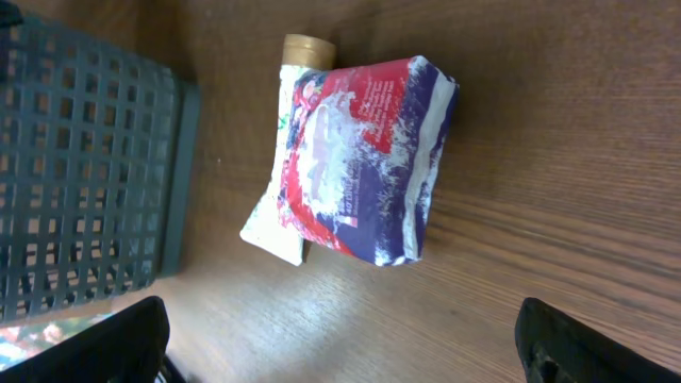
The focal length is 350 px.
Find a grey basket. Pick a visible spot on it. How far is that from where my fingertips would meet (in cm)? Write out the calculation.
Where the fingertips would meet: pixel (336, 317), depth: about 9.5 cm
Grey basket: pixel (100, 107), depth: about 43.0 cm
Forward = object depth - fingertip depth = 43.0 - 9.5 = 33.5 cm
Right of the fingertips: about -29.8 cm
Down from the fingertips: about -13.9 cm
Straight-line distance = sqrt(forward^2 + right^2 + down^2) = sqrt(33.5^2 + (-29.8)^2 + (-13.9)^2) = 46.9 cm
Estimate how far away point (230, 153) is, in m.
0.462
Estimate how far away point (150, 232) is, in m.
0.512
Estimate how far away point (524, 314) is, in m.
0.091
